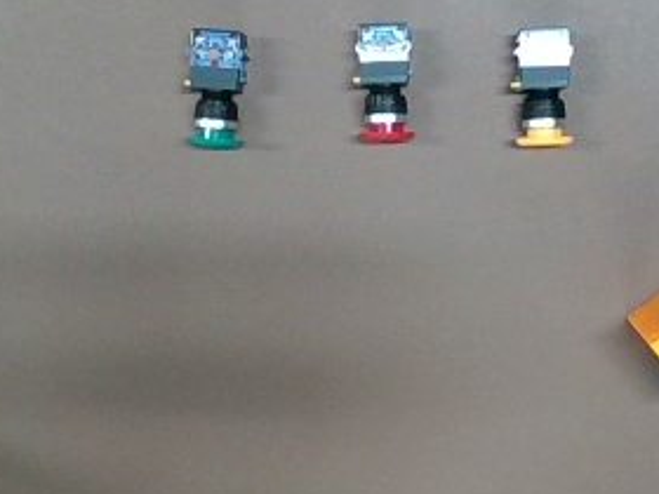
**How far off is the spot at (403, 76) from whoever took this picture, in m? Number only.**
0.604

**Is the spot at (391, 469) less than 1.6 m from the camera?**
yes

**Estimate the distance between the camera and the spot at (424, 179). Give it in m. Number only.**
0.642

**Guess how far the spot at (573, 323) is from the lens. Give it in m. Number only.**
0.647

**Tell me how far into the scene the spot at (413, 201) sits, measured from the camera. Give it in m. Number only.**
0.645

**Camera distance of the spot at (29, 417), in m? Number only.**
0.704

**What's the distance to the spot at (158, 259) from the camera position, in m? Number only.**
0.672

